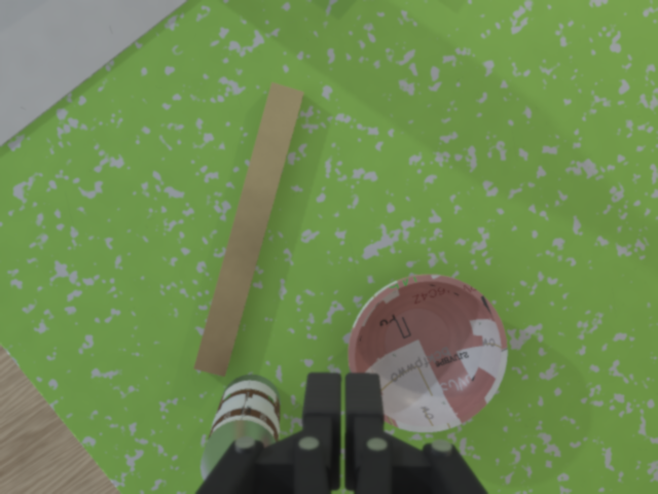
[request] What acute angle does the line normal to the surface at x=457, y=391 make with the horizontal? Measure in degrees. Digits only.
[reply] 41
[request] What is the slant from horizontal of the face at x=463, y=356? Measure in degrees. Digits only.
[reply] 35
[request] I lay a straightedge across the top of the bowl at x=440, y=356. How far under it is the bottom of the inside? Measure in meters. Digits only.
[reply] 0.038
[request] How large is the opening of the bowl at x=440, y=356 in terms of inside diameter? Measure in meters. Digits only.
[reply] 0.110
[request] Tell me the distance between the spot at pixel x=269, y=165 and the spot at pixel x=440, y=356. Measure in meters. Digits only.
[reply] 0.205
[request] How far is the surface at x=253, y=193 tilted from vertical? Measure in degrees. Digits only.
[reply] 90
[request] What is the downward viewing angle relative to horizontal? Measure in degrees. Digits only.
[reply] 83
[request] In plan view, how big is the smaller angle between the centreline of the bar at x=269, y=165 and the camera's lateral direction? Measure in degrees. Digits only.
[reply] 74
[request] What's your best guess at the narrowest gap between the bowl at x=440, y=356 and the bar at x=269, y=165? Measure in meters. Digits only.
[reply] 0.085
